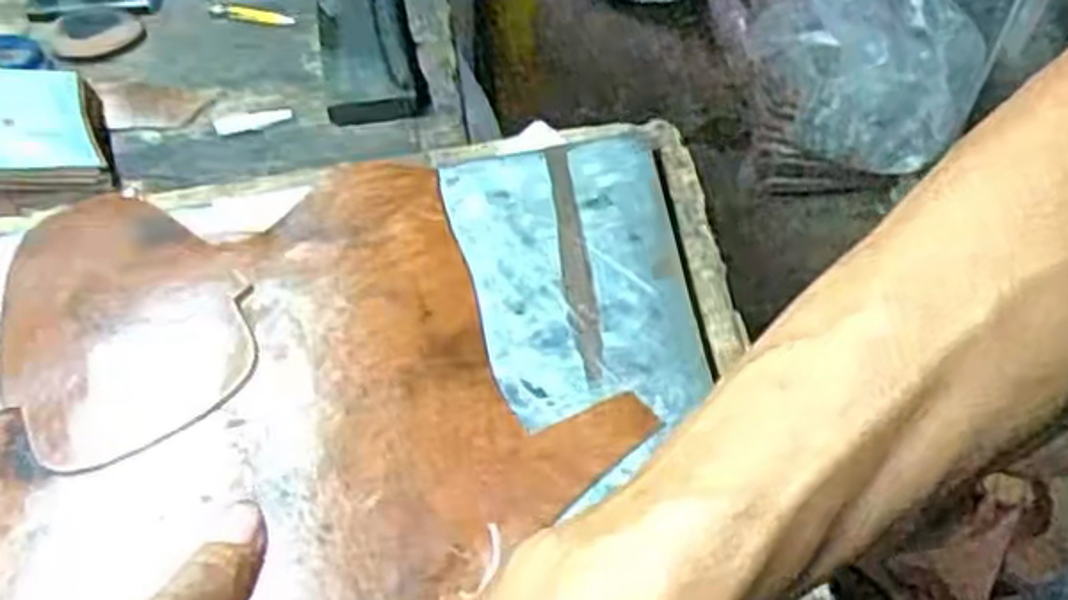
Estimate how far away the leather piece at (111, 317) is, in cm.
48.3
